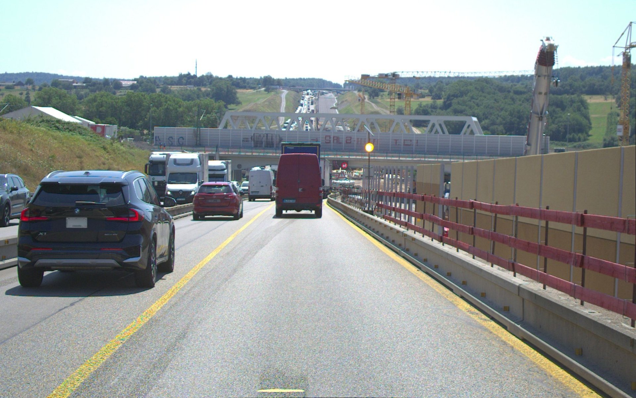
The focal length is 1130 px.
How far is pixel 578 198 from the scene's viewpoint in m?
35.7

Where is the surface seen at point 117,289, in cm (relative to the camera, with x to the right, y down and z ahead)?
(-272, 128, 1553)

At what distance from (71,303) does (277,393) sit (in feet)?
20.3

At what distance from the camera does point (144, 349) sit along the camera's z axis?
10.2 metres

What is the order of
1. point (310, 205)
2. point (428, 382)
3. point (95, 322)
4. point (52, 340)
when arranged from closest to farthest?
point (428, 382), point (52, 340), point (95, 322), point (310, 205)

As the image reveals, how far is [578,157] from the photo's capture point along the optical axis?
118 ft

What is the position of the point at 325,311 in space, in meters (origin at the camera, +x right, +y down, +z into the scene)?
(0.11, 1.35, 13.25)

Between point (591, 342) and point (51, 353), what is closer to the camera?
point (591, 342)

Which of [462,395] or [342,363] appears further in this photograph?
[342,363]

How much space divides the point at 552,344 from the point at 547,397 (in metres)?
1.84

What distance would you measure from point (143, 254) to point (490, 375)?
6.54m

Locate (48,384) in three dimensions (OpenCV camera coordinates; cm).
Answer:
(-197, 139, 836)

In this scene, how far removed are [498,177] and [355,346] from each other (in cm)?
4218

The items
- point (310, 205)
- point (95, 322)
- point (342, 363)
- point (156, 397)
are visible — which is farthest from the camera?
point (310, 205)

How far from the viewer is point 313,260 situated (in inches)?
849

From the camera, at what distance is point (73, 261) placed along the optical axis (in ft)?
47.0

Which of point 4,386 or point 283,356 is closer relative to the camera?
point 4,386

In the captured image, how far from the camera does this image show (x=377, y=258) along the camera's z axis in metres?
22.2

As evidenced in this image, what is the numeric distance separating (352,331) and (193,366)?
8.77 feet

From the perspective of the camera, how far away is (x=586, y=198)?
3468cm

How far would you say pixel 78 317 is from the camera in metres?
12.4

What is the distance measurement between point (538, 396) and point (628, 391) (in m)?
0.69

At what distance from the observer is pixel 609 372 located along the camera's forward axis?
830 centimetres
